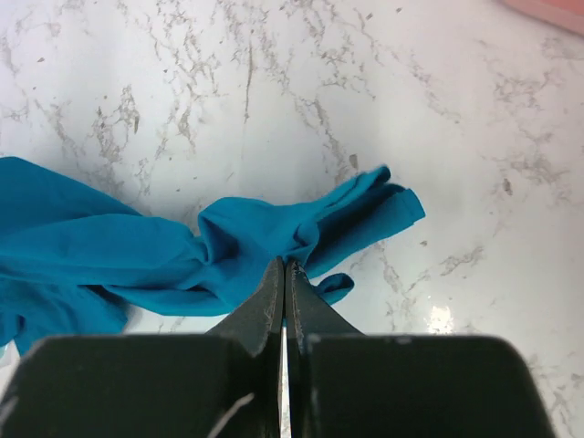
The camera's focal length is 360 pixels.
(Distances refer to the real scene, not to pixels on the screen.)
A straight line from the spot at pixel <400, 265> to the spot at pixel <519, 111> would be 16.2 cm long.
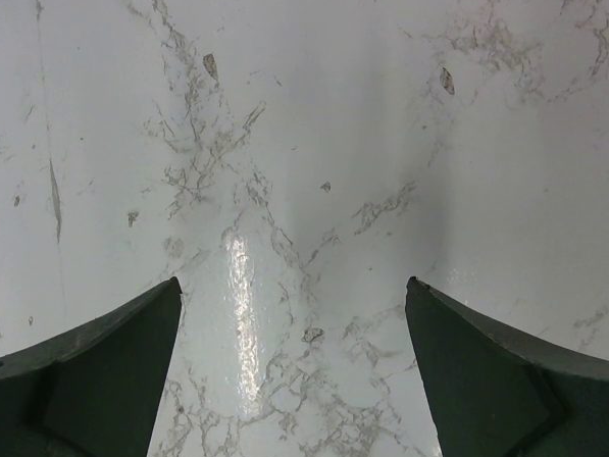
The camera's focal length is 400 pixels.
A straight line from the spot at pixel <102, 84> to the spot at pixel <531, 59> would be 23.7 cm long.
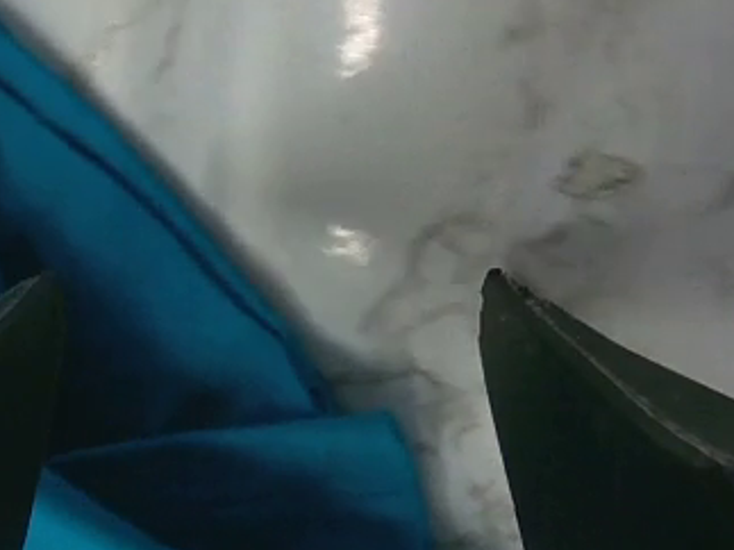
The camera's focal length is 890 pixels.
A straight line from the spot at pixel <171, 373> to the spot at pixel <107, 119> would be 5.2 cm long.
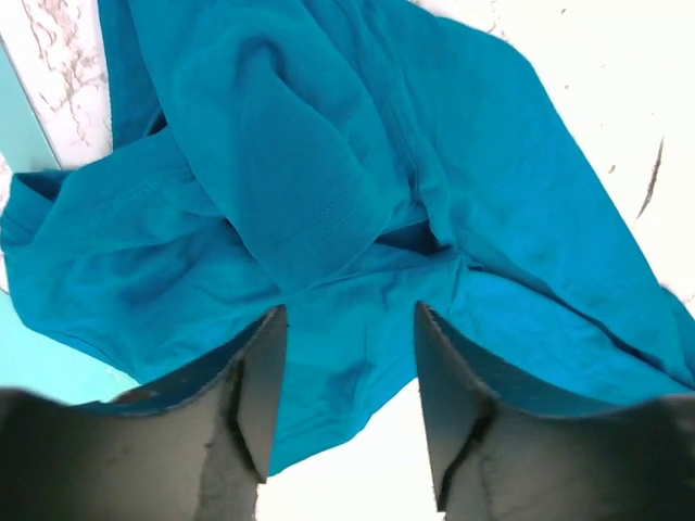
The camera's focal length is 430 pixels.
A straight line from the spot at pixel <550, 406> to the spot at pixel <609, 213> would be 22.3 cm long.
